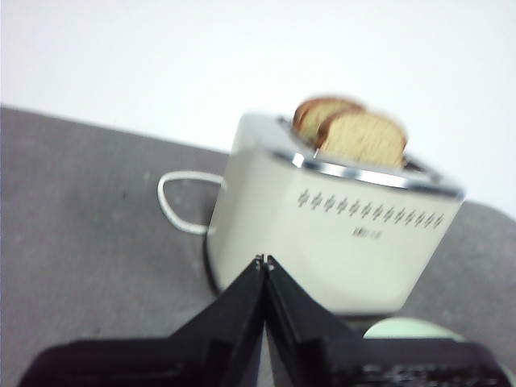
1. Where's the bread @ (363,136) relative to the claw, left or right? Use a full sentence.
For alignment with the bread @ (363,136), the direction of travel is right.
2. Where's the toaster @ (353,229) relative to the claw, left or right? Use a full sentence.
For alignment with the toaster @ (353,229), the direction of travel is right.
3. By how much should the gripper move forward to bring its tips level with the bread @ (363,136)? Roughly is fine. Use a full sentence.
The approach-axis offset between the TCP and the bread @ (363,136) is 0.25 m.
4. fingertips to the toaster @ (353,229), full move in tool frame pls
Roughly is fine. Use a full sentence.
Move 0.09 m to the right, 0.08 m down and 0.21 m forward.
